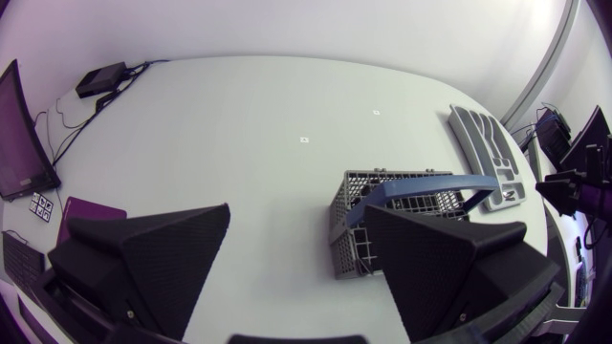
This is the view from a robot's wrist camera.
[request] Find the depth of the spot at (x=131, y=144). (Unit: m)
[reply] 0.434 meters
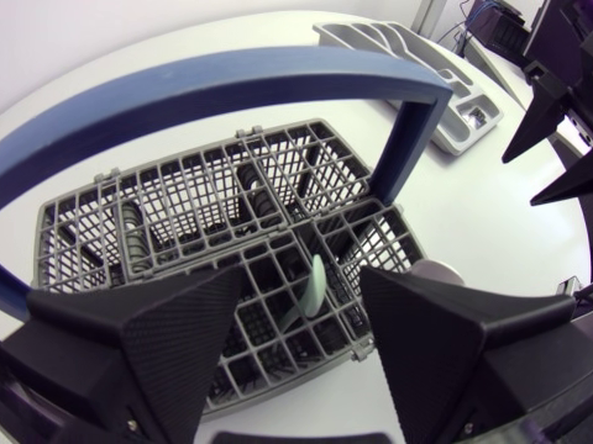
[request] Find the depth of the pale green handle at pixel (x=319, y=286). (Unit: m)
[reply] 0.126 meters
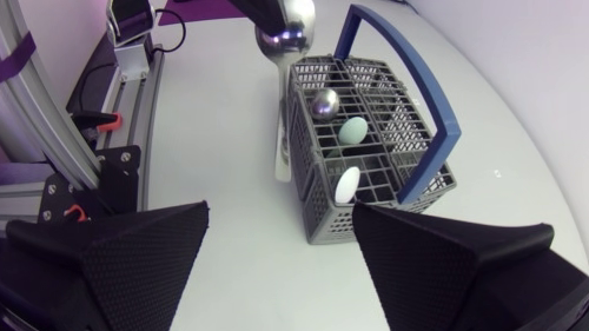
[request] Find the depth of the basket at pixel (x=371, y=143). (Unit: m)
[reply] 0.264 meters
